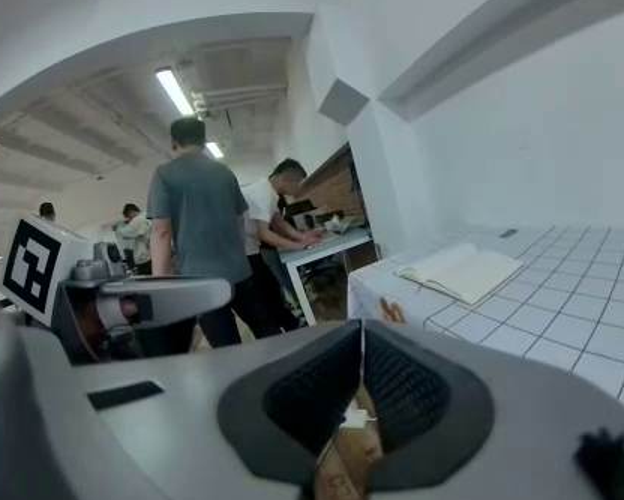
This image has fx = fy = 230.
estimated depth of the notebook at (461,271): 50.9 centimeters
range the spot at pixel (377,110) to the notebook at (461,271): 89.4 centimeters
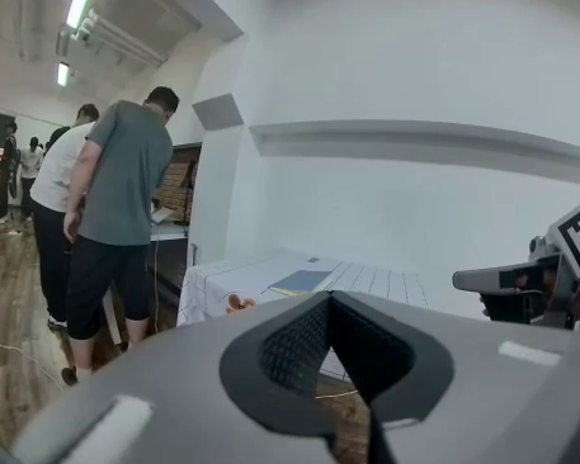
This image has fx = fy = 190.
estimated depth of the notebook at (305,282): 70.0 centimeters
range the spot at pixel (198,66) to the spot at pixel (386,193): 223.8 centimeters
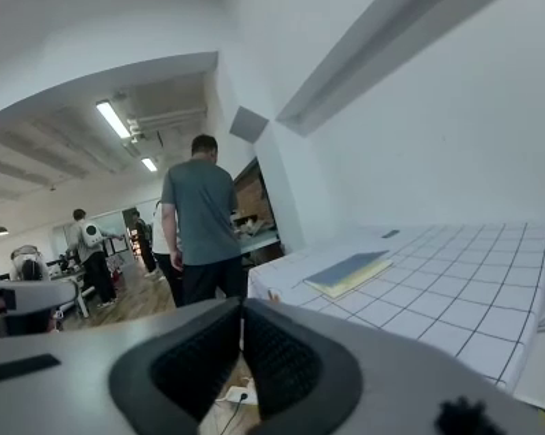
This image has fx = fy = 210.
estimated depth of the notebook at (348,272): 57.3 centimeters
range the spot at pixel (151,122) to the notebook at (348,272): 379.6 centimeters
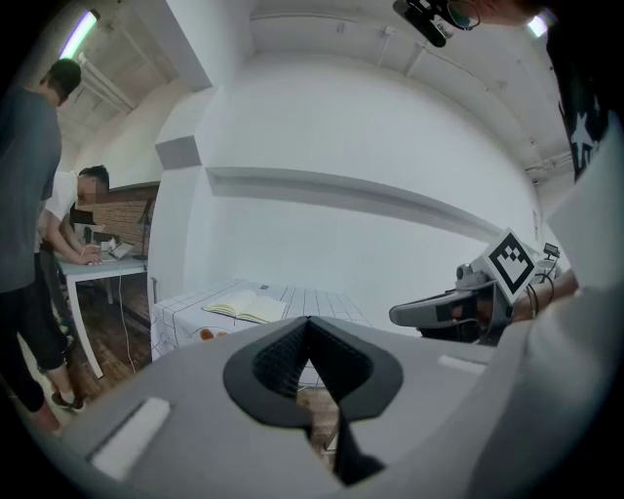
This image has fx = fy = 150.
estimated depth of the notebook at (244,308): 53.2 centimeters
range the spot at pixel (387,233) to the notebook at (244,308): 99.2 centimeters
